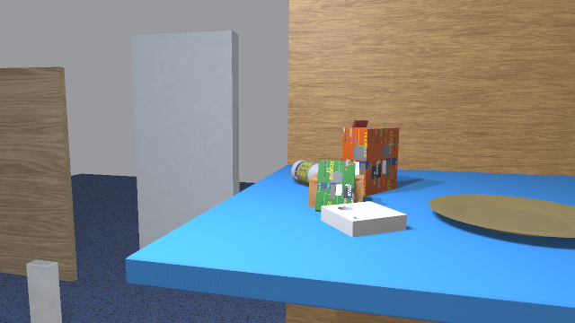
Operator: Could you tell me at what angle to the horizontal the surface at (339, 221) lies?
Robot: Approx. 89°.
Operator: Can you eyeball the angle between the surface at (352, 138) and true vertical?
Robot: Approx. 0°.
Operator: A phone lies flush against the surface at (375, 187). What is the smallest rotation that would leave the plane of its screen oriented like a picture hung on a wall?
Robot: Approx. 0°.
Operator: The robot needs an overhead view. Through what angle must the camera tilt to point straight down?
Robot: Approx. 83°.
